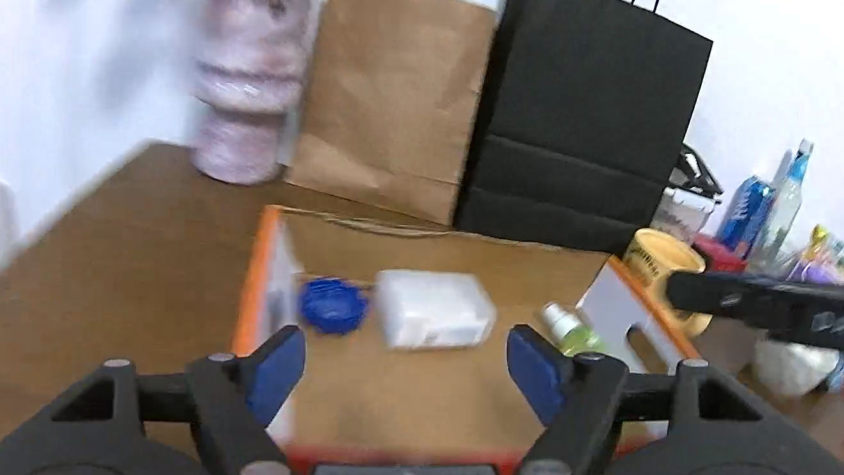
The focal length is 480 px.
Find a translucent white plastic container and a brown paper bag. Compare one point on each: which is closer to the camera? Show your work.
Translucent white plastic container: at (433, 316), depth ~ 35.9 cm
Brown paper bag: at (390, 96), depth ~ 55.1 cm
Comparison: 35.9 < 55.1
Answer: translucent white plastic container
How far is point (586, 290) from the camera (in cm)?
46.9
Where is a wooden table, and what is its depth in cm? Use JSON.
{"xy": [109, 263], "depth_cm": 36.1}
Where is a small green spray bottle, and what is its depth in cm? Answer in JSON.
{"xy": [570, 333], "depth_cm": 40.0}
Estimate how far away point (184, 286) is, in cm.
36.7
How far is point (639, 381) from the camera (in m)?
0.09
